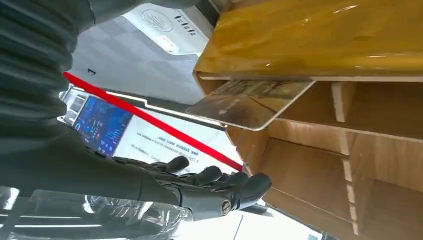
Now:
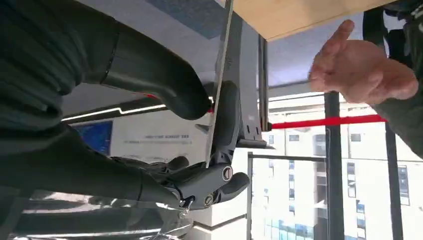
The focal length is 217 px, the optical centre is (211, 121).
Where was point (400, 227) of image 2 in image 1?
out of view
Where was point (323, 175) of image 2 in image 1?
out of view
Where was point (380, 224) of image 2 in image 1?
out of view
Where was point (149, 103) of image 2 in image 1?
[174, 108]
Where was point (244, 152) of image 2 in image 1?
hidden
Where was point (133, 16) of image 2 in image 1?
hidden
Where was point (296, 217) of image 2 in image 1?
out of view
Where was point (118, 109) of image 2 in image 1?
[144, 101]
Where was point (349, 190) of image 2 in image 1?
out of view
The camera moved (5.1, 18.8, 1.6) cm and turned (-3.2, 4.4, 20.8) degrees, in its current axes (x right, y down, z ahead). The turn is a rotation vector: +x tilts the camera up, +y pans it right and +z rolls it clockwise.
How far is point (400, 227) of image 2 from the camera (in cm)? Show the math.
Match in image 1: out of view, so can't triangulate
Depth by eye ≈ 248.8 cm
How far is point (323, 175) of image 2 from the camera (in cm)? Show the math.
Match in image 1: out of view, so can't triangulate
Depth by eye ≈ 319.9 cm
